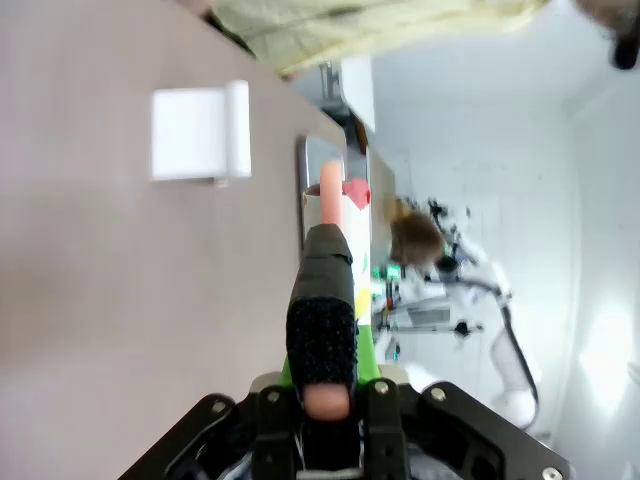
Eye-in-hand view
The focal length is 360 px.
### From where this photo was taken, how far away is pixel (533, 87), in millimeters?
3044mm

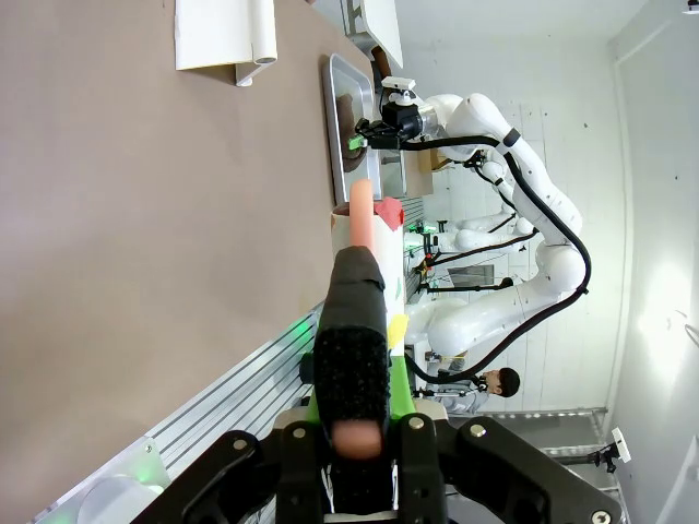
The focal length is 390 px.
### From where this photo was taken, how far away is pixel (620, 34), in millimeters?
2602mm

